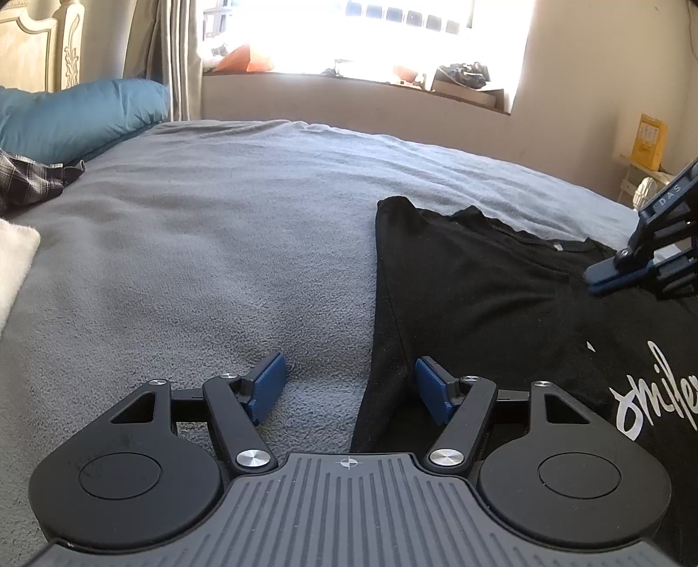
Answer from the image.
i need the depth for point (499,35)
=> Approximately 118.7 centimeters.
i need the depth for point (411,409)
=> Approximately 12.6 centimeters.
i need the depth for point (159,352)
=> Approximately 13.8 centimeters.
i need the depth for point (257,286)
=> Approximately 19.0 centimeters.
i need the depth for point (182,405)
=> Approximately 8.4 centimeters.
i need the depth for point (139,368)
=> Approximately 12.7 centimeters.
